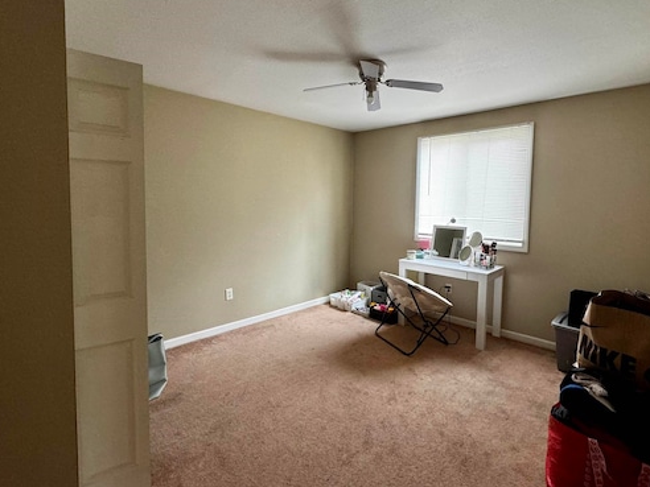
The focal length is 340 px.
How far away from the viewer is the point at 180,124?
313 cm

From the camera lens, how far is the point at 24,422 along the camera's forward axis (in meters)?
0.77

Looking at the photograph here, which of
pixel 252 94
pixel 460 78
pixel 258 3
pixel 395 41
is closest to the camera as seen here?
pixel 258 3

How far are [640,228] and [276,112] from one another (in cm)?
353

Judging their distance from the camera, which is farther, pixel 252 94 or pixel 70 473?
pixel 252 94

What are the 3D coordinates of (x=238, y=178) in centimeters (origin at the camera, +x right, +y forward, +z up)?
(-90, 359, 70)

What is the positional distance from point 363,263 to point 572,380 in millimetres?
3208

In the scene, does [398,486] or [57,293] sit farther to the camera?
[398,486]

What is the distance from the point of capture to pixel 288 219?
4106 millimetres

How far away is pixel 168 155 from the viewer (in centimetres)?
310

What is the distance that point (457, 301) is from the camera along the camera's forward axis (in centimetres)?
385

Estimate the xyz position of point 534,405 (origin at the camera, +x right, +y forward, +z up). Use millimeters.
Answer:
(1421, 2313, -1087)

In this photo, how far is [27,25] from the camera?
69cm

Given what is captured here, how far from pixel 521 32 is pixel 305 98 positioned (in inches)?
72.9

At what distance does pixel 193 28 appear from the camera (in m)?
1.90

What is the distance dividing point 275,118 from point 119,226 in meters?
2.71

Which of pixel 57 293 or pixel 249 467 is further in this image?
pixel 249 467

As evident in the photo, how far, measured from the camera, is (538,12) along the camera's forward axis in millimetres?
1624

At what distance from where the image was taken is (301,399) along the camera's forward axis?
2.44 metres

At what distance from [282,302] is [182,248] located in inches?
54.1

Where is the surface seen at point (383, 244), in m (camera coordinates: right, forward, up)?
(0.79, 4.50, 0.00)

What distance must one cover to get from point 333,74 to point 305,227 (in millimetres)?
2091

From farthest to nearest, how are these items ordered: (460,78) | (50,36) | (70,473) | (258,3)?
1. (460,78)
2. (258,3)
3. (70,473)
4. (50,36)
